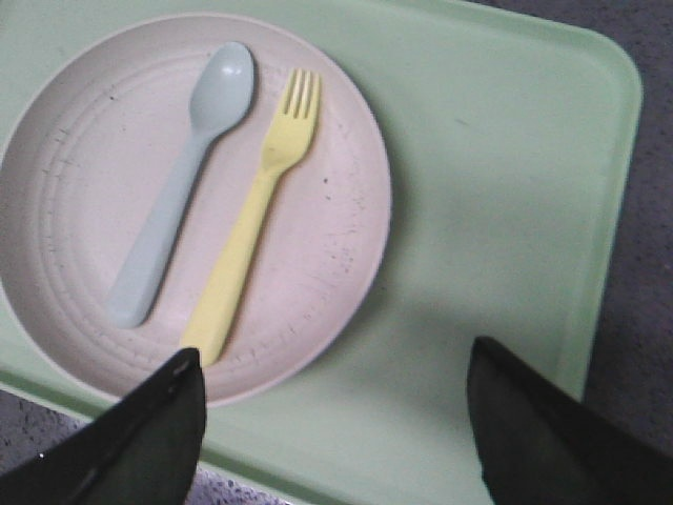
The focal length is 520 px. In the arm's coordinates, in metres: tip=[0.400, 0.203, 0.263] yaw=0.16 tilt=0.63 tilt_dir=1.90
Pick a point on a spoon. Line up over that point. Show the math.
Spoon: pixel (223, 89)
Going straight down, the gripper lands at: (381, 381)
Error right in the picture ~ -0.076 m
Error up in the picture ~ 0.152 m
Picture right, in the arm's axes = (cos(yaw), sin(yaw)) = (cos(0.16), sin(0.16)) = (0.987, 0.159)
Picture up, in the arm's axes = (-sin(yaw), cos(yaw)) = (-0.159, 0.987)
Move = error right * picture right + error up * picture up = -0.076 * (0.987, 0.159) + 0.152 * (-0.159, 0.987) = (-0.099, 0.138) m
Goal = tip + move = (0.400, 0.203) + (-0.099, 0.138) = (0.301, 0.341) m
Distance to move = sqrt((-0.099)**2 + 0.138**2) = 0.170 m
Lined up to begin with (within 0.02 m)? 0.170 >= 0.02, so no
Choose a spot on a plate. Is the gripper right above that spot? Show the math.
Plate: pixel (95, 146)
Going straight down, the gripper lands at: (381, 381)
Error right in the picture ~ -0.149 m
Error up in the picture ~ 0.126 m
Picture right, in the arm's axes = (cos(yaw), sin(yaw)) = (cos(0.16), sin(0.16)) = (0.987, 0.159)
Picture up, in the arm's axes = (-sin(yaw), cos(yaw)) = (-0.159, 0.987)
Move = error right * picture right + error up * picture up = -0.149 * (0.987, 0.159) + 0.126 * (-0.159, 0.987) = (-0.167, 0.101) m
Goal = tip + move = (0.400, 0.203) + (-0.167, 0.101) = (0.233, 0.304) m
Distance to move = sqrt((-0.167)**2 + 0.101**2) = 0.195 m
Lined up (within 0.02 m)? 0.195 >= 0.02, so no
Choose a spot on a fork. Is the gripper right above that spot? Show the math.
Fork: pixel (288, 137)
Going straight down, the gripper lands at: (381, 381)
Error right in the picture ~ -0.043 m
Error up in the picture ~ 0.125 m
Picture right, in the arm's axes = (cos(yaw), sin(yaw)) = (cos(0.16), sin(0.16)) = (0.987, 0.159)
Picture up, in the arm's axes = (-sin(yaw), cos(yaw)) = (-0.159, 0.987)
Move = error right * picture right + error up * picture up = -0.043 * (0.987, 0.159) + 0.125 * (-0.159, 0.987) = (-0.062, 0.117) m
Goal = tip + move = (0.400, 0.203) + (-0.062, 0.117) = (0.338, 0.320) m
Distance to move = sqrt((-0.062)**2 + 0.117**2) = 0.132 m
Lined up (within 0.02 m)? 0.132 >= 0.02, so no
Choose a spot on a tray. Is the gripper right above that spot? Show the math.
Tray: pixel (506, 110)
Going straight down, the gripper lands at: (381, 381)
Error right in the picture ~ 0.073 m
Error up in the picture ~ 0.137 m
Picture right, in the arm's axes = (cos(yaw), sin(yaw)) = (cos(0.16), sin(0.16)) = (0.987, 0.159)
Picture up, in the arm's axes = (-sin(yaw), cos(yaw)) = (-0.159, 0.987)
Move = error right * picture right + error up * picture up = 0.073 * (0.987, 0.159) + 0.137 * (-0.159, 0.987) = (0.050, 0.147) m
Goal = tip + move = (0.400, 0.203) + (0.050, 0.147) = (0.450, 0.350) m
Distance to move = sqrt(0.050**2 + 0.147**2) = 0.155 m
Lined up (within 0.02 m)? 0.155 >= 0.02, so no
